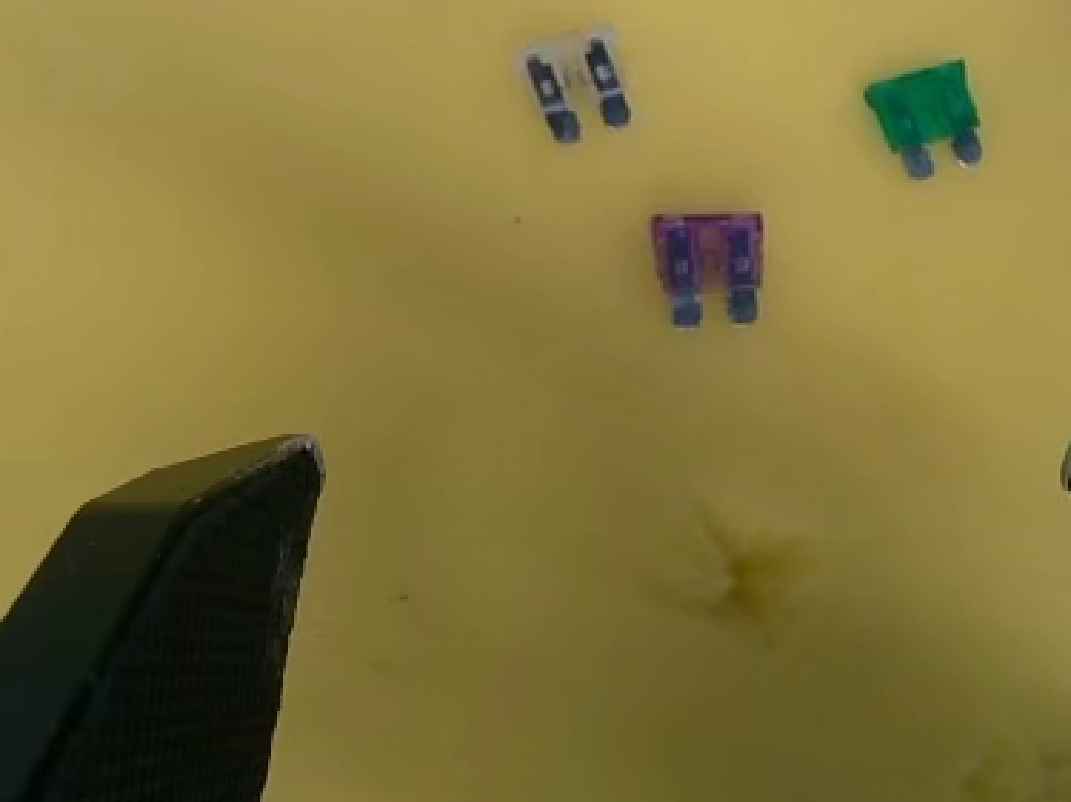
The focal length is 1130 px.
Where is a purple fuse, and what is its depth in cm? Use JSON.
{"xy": [709, 252], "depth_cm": 18.8}
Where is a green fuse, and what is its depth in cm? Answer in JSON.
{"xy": [923, 104], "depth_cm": 19.8}
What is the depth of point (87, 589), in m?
0.068
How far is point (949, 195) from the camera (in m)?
0.197
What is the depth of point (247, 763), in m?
0.083
